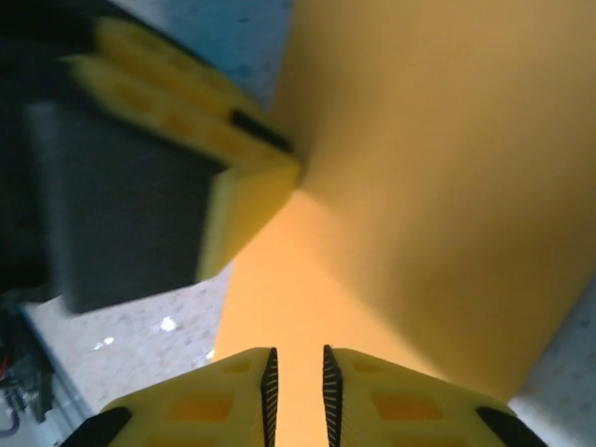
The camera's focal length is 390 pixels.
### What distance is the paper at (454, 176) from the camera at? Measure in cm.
9.4 cm

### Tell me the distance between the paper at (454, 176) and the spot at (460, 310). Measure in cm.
3.4 cm

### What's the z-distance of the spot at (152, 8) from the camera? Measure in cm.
16.3 cm

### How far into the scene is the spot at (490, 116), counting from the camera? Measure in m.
0.087 m

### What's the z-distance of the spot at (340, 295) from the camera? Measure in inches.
4.8 in

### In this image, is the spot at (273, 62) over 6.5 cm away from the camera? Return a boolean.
True

